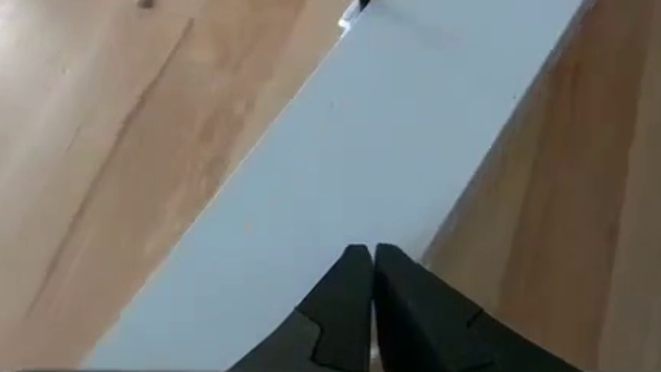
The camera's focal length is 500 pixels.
If I'm looking through this camera, how far away is the surface at 499,354?
[A] 0.061 m [B] 0.105 m [C] 0.021 m [D] 0.036 m
A
Find the distance between the surface at 153,159 and the camera.
[A] 0.093 m [B] 0.185 m
B
How much distance lies between the surface at 153,159 and the surface at 499,354, point to point?
[A] 0.154 m [B] 0.081 m [C] 0.294 m
A
What's the depth of the surface at 575,332 in this frame?
[A] 0.103 m [B] 0.147 m [C] 0.073 m [D] 0.051 m
B
I need the depth offset of the surface at 192,25 relative to the surface at 297,189, please.
[A] 0.095 m [B] 0.048 m
B
What's the distance from my viewpoint to the surface at 586,277?
[A] 0.153 m [B] 0.072 m [C] 0.034 m [D] 0.323 m
A
